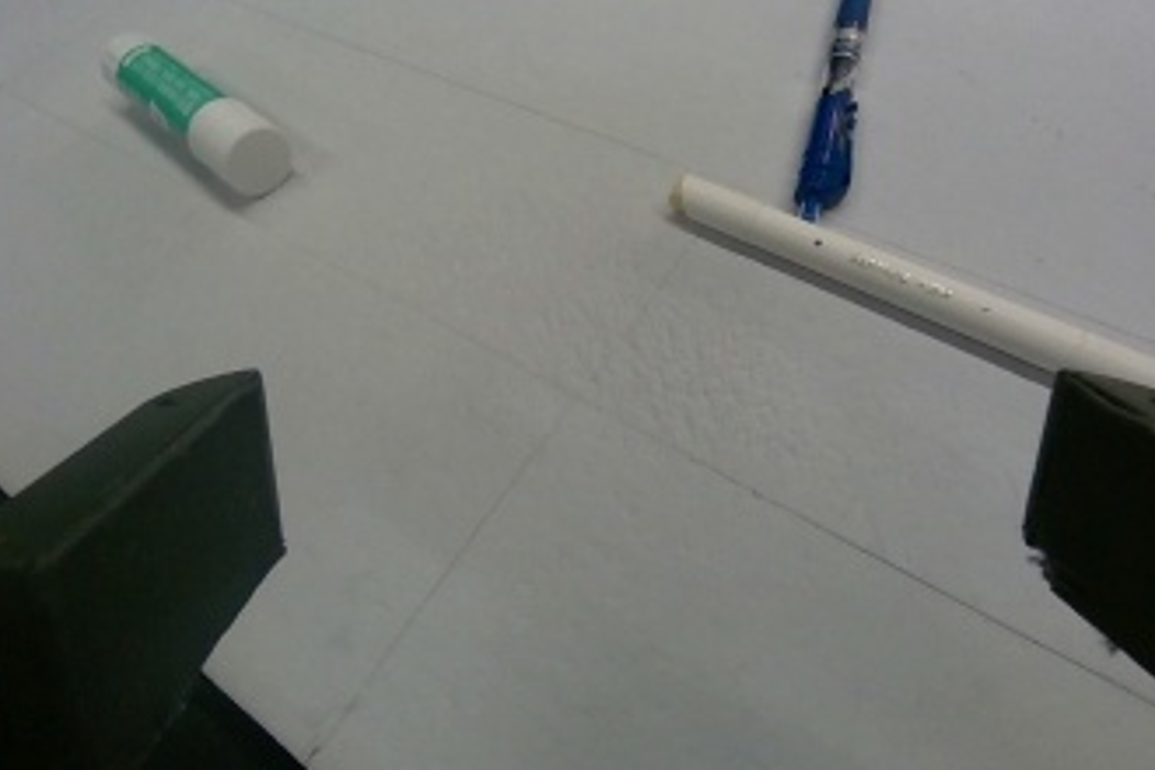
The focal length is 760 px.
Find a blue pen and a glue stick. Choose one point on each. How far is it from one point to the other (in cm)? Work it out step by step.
Blue pen: at (824, 169), depth ≈ 24.0 cm
Glue stick: at (239, 145), depth ≈ 25.3 cm
Difference across the image ≈ 19.1 cm
Depth difference = 25.3 - 24.0 = 1.3 cm
Straight-line distance = √(difference across the image² + depth difference²) = √(19.1² + 1.3²) = 19.1 cm
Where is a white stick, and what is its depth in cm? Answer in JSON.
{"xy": [950, 302], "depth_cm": 21.0}
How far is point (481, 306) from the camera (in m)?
0.23
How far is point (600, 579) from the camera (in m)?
0.18
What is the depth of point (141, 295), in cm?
25.1
